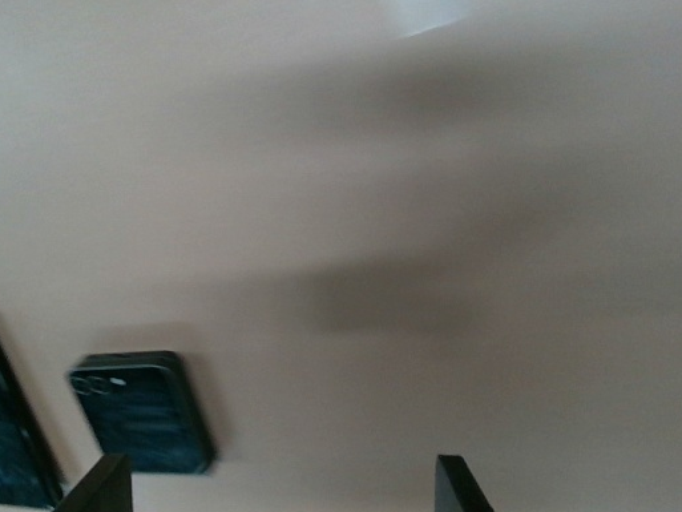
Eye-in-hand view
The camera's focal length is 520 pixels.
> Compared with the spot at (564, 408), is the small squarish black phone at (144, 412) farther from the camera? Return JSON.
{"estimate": true}
